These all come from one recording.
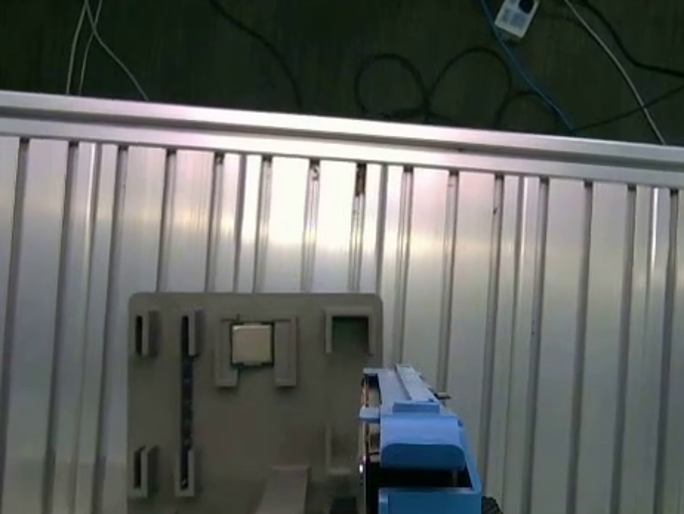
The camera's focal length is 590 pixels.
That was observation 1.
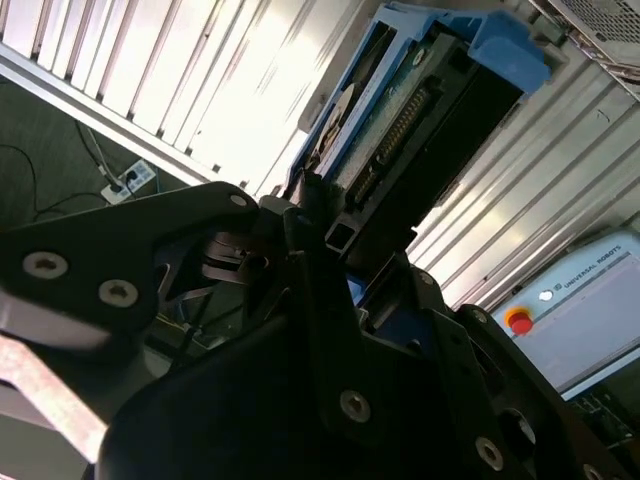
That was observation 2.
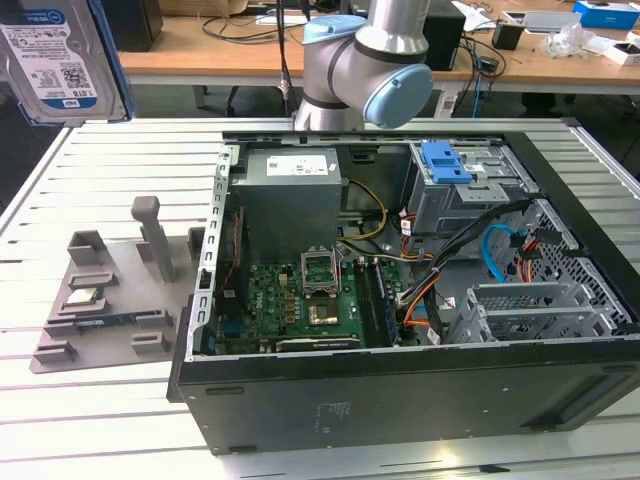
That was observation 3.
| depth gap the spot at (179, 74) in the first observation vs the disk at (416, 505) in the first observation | 126.8 cm |
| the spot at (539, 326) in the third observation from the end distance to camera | 50.0 cm |
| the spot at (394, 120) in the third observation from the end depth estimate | 138.5 cm |
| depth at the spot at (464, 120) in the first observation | 139.0 cm |
